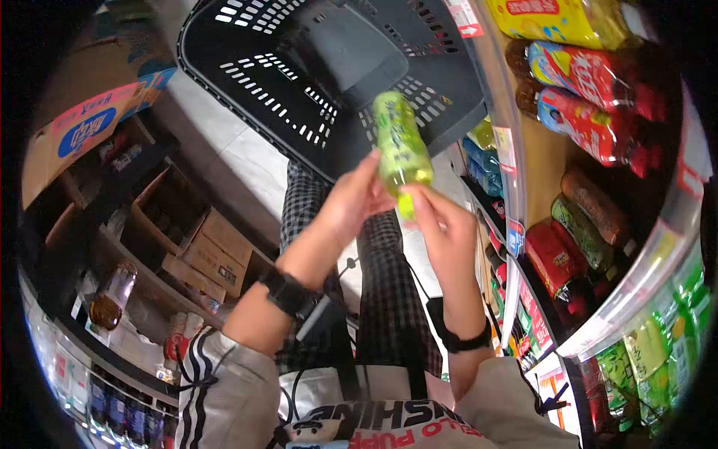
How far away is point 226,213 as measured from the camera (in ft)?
2.749

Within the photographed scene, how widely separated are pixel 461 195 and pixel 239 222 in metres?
0.943

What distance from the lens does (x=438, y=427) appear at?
147 millimetres

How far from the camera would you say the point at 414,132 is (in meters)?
0.259

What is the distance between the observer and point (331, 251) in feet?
0.819

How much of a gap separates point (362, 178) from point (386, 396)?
0.308m

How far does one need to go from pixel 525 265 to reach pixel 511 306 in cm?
39.4

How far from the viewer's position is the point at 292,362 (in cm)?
32.4

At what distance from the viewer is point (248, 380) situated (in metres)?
0.177

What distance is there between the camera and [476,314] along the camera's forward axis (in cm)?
23.4

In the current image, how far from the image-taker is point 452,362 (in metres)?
0.264

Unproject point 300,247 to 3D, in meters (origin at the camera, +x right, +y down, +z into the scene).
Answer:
(-0.072, 0.013, 0.235)

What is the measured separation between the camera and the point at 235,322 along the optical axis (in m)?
0.206

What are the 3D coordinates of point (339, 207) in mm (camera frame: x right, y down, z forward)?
(-31, -29, 243)

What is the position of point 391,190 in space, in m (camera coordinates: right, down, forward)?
(0.025, -0.050, 0.252)

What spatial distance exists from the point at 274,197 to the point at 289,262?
2.416 feet
